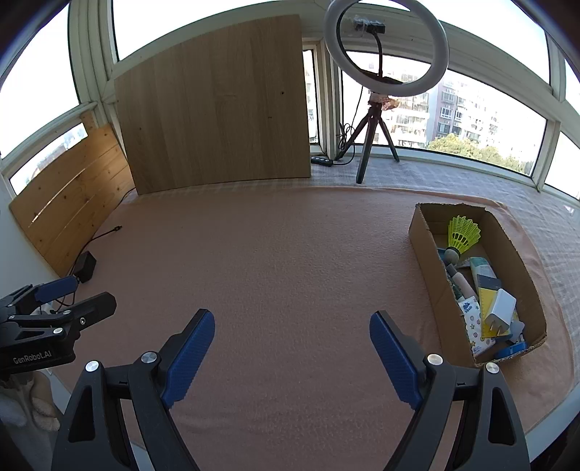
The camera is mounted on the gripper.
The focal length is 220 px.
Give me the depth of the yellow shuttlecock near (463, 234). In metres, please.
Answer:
0.269
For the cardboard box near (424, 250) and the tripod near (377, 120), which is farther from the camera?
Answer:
tripod
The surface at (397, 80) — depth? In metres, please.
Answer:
0.322
